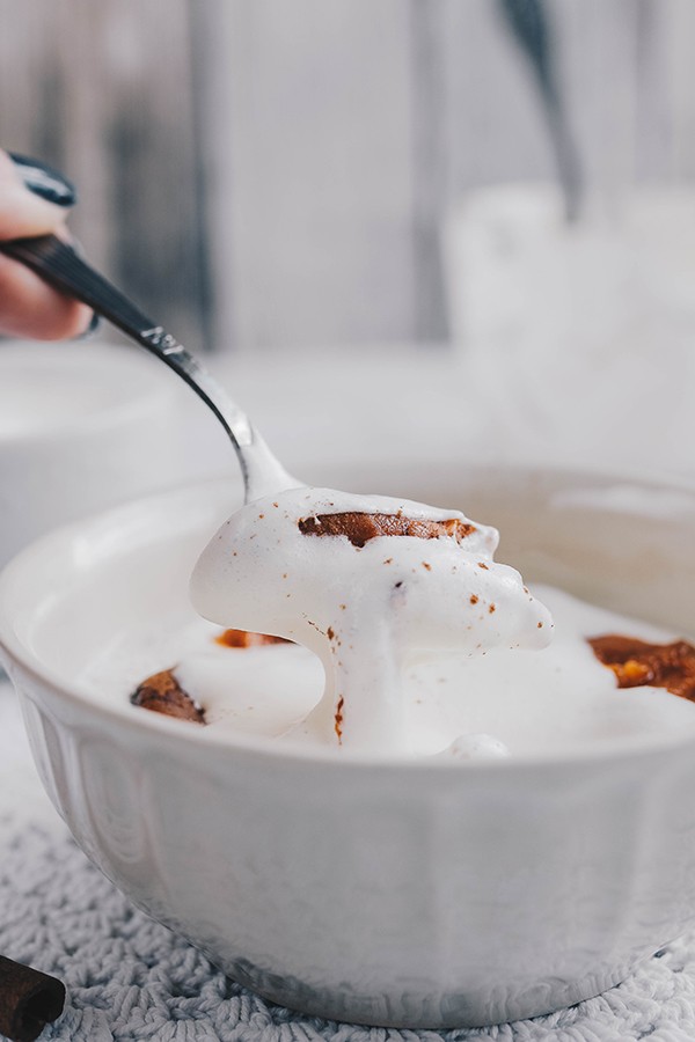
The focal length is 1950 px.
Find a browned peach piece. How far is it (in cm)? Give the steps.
Location: (382, 527)
Edge pixels: (299, 525), (473, 529)
Span in the image = √((473 - 299)² + (529 - 525)²) = 174 px
Real span ≈ 3.3 cm
Distance from the camera = focal length × real span / span in the image = 1950 × 3.3 / 174 = 37.0 cm
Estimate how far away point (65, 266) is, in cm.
46.6
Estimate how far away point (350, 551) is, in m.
0.365
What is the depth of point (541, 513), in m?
0.449
